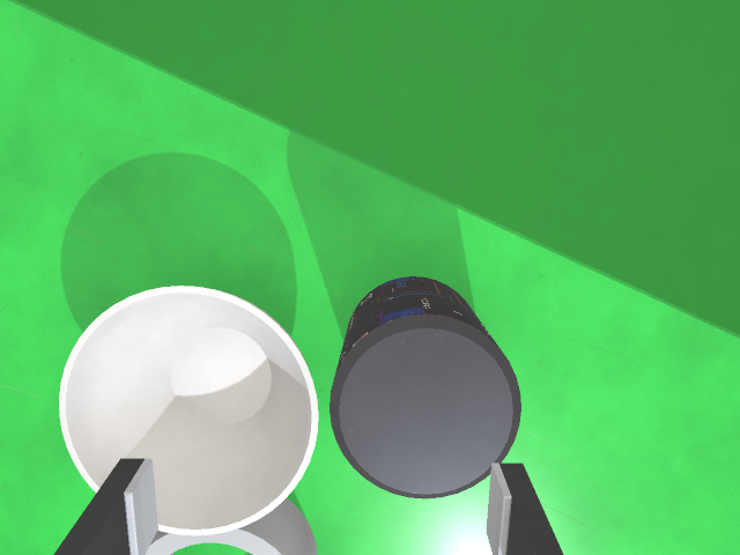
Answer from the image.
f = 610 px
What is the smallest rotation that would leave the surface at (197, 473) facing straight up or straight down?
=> About 61 degrees.
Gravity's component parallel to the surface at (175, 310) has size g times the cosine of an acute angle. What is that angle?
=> About 29 degrees.
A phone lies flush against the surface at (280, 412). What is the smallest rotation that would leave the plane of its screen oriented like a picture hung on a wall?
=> About 33 degrees.
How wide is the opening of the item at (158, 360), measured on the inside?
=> About 11.4 cm.
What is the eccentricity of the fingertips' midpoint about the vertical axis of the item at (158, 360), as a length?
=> About 7.5 cm.
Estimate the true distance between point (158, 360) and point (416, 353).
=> About 16.7 cm.
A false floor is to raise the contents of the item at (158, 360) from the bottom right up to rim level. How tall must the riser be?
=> About 5.7 cm.
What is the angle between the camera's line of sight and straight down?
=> About 8 degrees.
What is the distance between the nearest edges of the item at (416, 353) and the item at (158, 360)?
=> About 1.1 cm.
